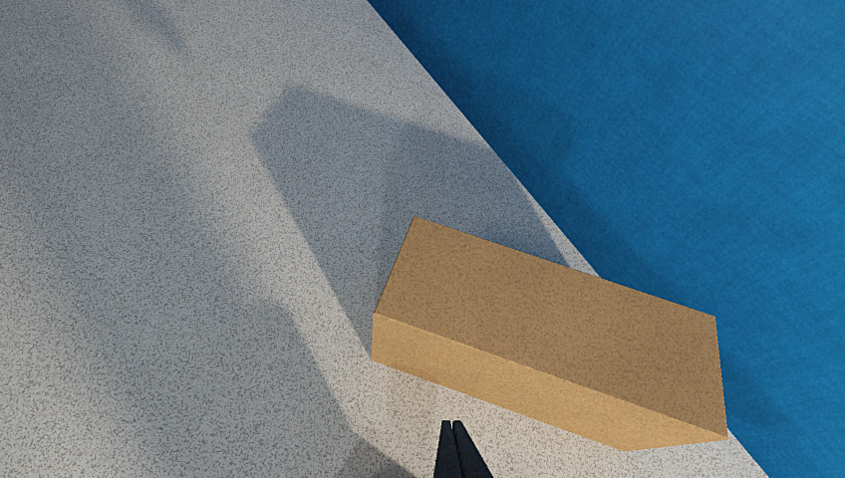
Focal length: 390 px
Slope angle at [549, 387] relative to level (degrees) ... 90°
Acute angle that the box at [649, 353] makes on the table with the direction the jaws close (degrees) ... 17°
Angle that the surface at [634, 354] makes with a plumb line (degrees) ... 90°
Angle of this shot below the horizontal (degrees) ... 58°
